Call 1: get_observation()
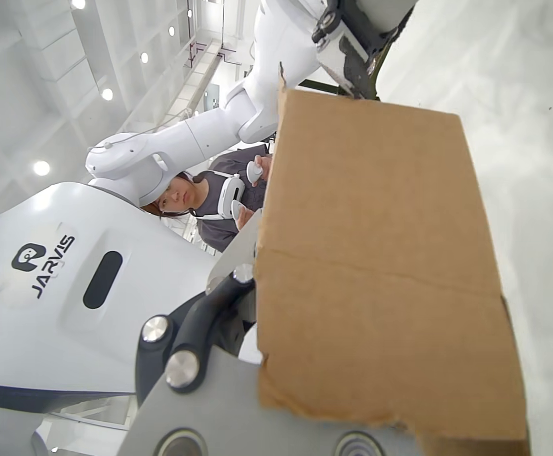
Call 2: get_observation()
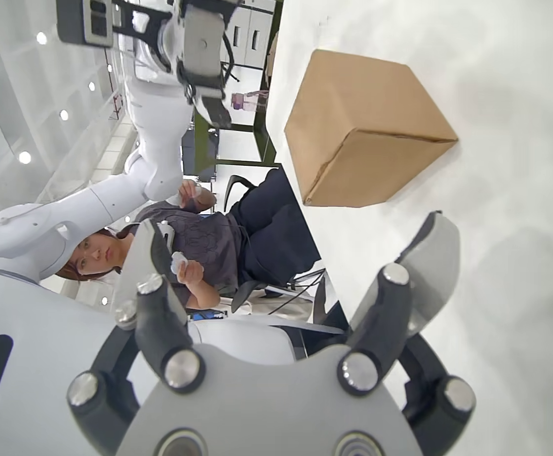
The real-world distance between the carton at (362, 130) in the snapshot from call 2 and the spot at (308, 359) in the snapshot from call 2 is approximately 11.1 cm.
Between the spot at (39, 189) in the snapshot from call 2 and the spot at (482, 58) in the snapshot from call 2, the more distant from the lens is the spot at (39, 189) in the snapshot from call 2.
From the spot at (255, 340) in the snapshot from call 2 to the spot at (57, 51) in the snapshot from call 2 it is 691.1 cm.
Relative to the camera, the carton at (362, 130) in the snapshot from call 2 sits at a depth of 12.2 cm.
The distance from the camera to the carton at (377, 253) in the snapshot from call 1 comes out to 6.9 cm.
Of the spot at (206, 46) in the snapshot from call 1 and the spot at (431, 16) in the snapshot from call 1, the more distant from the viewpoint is the spot at (206, 46) in the snapshot from call 1.
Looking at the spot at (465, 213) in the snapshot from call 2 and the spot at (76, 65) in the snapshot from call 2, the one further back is the spot at (76, 65) in the snapshot from call 2.
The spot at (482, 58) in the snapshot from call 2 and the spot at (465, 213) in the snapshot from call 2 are 9.1 cm apart.
